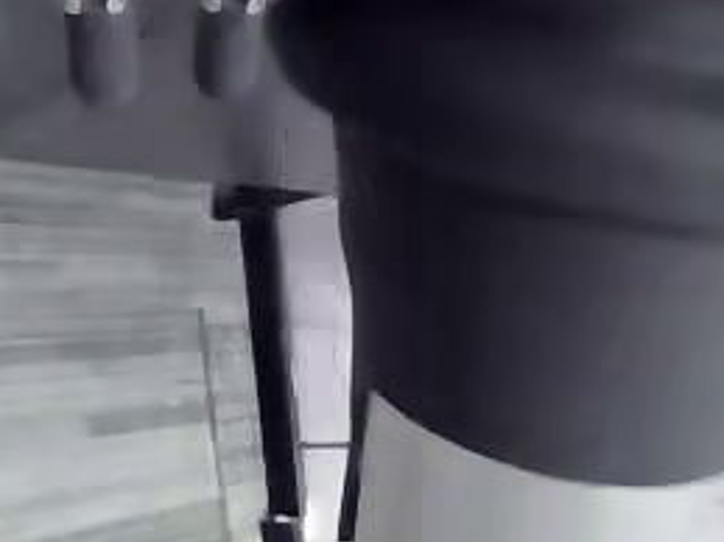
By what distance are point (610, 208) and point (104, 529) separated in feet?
2.439

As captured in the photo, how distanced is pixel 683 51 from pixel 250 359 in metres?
0.852

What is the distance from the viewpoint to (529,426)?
0.068 meters

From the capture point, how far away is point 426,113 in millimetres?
61

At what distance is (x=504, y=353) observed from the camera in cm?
6.7

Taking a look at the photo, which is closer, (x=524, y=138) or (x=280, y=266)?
(x=524, y=138)

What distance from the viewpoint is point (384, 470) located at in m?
0.079

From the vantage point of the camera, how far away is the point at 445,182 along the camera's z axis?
6.3 centimetres

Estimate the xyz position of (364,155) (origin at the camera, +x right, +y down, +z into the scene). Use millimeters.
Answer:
(0, -9, 69)

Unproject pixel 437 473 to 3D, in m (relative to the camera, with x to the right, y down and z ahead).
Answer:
(0.006, 0.017, 0.074)

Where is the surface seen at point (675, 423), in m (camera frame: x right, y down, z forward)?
(0.023, 0.011, 0.068)

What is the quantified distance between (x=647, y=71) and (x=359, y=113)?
0.069ft

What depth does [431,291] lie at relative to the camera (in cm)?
6.7

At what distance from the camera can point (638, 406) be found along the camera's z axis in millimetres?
66

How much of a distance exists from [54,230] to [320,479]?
0.357 m

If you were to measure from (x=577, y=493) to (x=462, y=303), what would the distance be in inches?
0.70

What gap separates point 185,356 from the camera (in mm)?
822

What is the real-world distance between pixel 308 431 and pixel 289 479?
55 millimetres

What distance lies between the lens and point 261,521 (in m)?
0.869

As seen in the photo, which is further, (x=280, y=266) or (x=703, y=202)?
(x=280, y=266)
